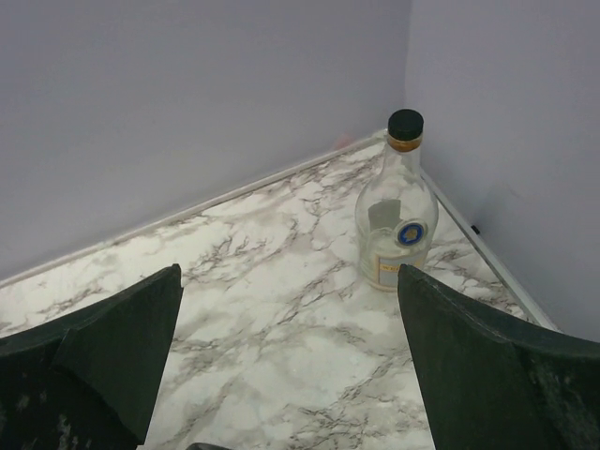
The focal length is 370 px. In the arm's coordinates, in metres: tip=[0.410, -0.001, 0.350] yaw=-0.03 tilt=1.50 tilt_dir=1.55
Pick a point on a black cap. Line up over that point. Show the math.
Black cap: pixel (405, 124)
Going straight down, the gripper lands at: (348, 415)
Gap right in the image ≈ 0.078 m
Gap up in the image ≈ 0.169 m
Image right, in the arm's axes = (cos(yaw), sin(yaw)) = (cos(-0.03), sin(-0.03)) = (1.000, -0.030)
Image up, in the arm's axes = (-sin(yaw), cos(yaw)) = (0.030, 1.000)
Move = gap right · image right + gap up · image up = 0.078 · (1.000, -0.030) + 0.169 · (0.030, 1.000) = (0.083, 0.167) m
Target = tip + move = (0.410, -0.001) + (0.083, 0.167) = (0.493, 0.166) m
Length of the move = √(0.083² + 0.167²) = 0.186 m
Lined up before moving (within 0.02 m)? 0.186 ≥ 0.02, so no
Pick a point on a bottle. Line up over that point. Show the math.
Bottle: pixel (397, 205)
Going straight down, the gripper lands at: (348, 415)
Gap right in the image ≈ 0.071 m
Gap up in the image ≈ 0.154 m
Image right, in the arm's axes = (cos(yaw), sin(yaw)) = (cos(-0.03), sin(-0.03)) = (1.000, -0.030)
Image up, in the arm's axes = (-sin(yaw), cos(yaw)) = (0.030, 1.000)
Move = gap right · image right + gap up · image up = 0.071 · (1.000, -0.030) + 0.154 · (0.030, 1.000) = (0.076, 0.152) m
Target = tip + move = (0.410, -0.001) + (0.076, 0.152) = (0.486, 0.151) m
Length of the move = √(0.076² + 0.152²) = 0.170 m
Lined up before moving (within 0.02 m)? 0.170 ≥ 0.02, so no
